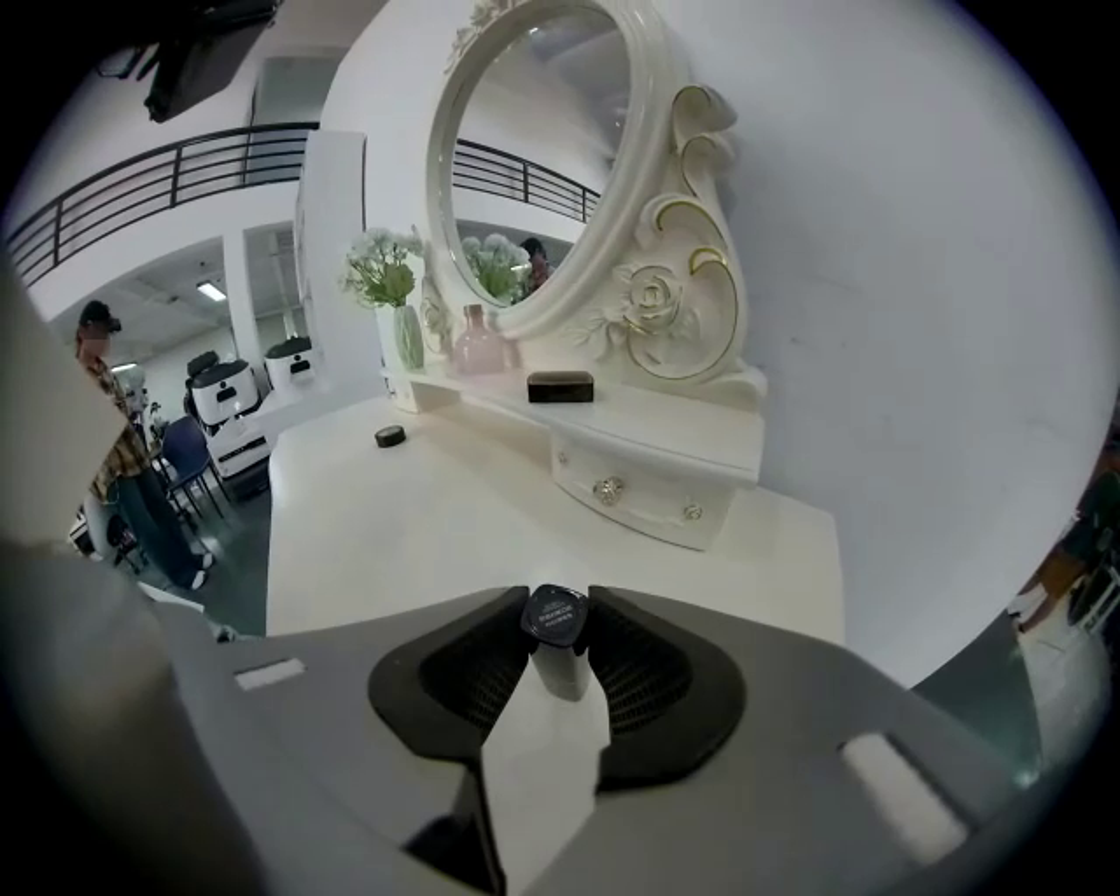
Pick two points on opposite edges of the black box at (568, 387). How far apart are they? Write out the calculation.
True size ≈ 6.4 cm
Opposite edges: (527, 387), (594, 387)
Apparent size = 594 - 527 = 67 px
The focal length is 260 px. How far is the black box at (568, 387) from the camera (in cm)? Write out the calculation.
Depth = focal length · true size / apparent size = 260 · 6.4 / 67 = 24.8 cm
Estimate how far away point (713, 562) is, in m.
0.195
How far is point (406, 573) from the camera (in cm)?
18.9
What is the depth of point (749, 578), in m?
0.177
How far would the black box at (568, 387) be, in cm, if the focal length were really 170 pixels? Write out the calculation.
Depth = focal length · true size / apparent size = 170 · 6.4 / 67 = 16.2 cm
